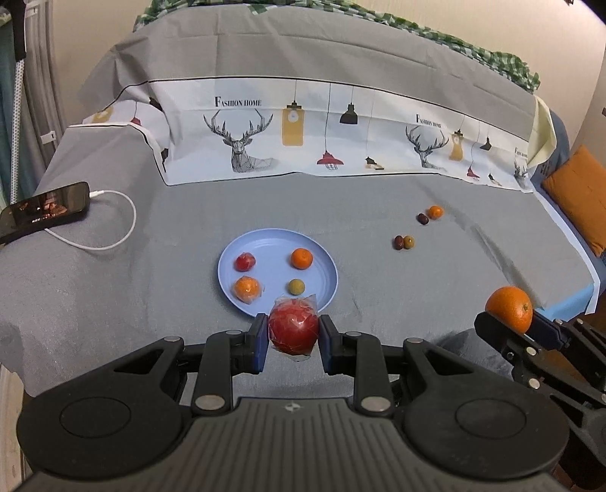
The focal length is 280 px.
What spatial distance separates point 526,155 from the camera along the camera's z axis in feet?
3.044

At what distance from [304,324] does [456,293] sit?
50.3 centimetres

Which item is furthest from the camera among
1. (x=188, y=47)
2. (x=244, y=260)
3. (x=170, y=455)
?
(x=188, y=47)

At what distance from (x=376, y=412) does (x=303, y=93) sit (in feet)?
2.595

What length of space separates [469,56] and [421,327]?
0.992 metres

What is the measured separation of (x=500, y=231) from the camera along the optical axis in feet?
2.232

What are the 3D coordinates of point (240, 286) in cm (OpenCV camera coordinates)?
(-8.3, 5.2, 42.0)

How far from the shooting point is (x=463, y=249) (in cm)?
60.3

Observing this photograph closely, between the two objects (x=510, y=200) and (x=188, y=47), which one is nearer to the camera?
(x=188, y=47)

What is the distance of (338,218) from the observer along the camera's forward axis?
61.5 centimetres

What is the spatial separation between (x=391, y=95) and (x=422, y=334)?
2.267 ft

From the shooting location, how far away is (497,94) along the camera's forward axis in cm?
76.0

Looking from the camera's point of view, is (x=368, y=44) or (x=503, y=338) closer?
(x=503, y=338)

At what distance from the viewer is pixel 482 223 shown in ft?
2.253

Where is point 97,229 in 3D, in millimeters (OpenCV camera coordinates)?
(-268, -31, 313)

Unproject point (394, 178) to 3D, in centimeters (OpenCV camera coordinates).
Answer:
(28.8, -21.3, 76.7)

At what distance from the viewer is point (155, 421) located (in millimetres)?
49

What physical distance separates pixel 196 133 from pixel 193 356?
0.696 m

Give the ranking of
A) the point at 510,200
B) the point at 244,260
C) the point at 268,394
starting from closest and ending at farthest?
the point at 268,394 → the point at 244,260 → the point at 510,200

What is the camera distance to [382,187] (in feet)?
2.386

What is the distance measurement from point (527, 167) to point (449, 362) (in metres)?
1.440

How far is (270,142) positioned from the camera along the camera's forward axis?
74.5cm
